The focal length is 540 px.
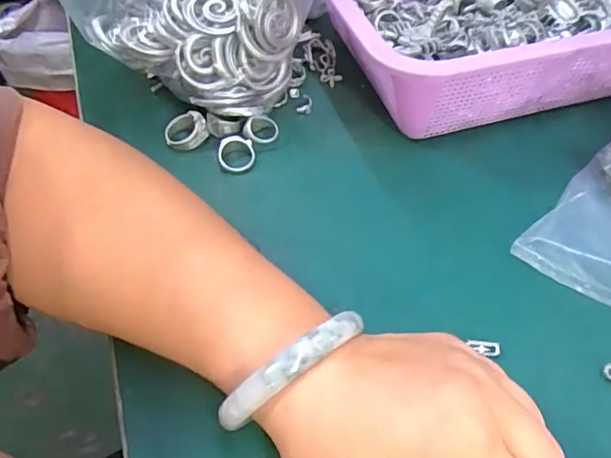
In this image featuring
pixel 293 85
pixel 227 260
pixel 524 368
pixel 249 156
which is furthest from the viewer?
pixel 293 85

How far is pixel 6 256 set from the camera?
0.244m

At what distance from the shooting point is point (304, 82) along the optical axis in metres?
0.408

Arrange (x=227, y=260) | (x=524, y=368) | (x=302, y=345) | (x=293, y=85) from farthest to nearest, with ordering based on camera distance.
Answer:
1. (x=293, y=85)
2. (x=524, y=368)
3. (x=227, y=260)
4. (x=302, y=345)

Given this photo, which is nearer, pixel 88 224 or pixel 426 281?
pixel 88 224

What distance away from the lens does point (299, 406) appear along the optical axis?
19.6 centimetres

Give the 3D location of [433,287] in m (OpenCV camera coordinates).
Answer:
(0.070, 0.031, 0.291)

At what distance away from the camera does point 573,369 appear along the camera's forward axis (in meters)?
0.262

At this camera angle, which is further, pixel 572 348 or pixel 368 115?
pixel 368 115

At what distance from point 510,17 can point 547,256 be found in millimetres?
197

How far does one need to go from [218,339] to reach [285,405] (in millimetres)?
36

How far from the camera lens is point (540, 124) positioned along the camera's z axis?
1.233 ft

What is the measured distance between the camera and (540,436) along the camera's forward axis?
193mm

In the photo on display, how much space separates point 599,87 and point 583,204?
0.111 meters

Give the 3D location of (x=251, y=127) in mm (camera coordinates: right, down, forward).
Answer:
(-35, -68, 363)

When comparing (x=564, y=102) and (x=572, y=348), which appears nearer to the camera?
(x=572, y=348)

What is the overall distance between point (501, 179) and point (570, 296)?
3.40 inches

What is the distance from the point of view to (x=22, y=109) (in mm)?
270

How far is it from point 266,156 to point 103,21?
15.3 cm

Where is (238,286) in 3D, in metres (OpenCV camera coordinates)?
(-0.027, 0.023, 0.227)

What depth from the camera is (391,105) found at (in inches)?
13.19

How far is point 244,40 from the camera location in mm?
344
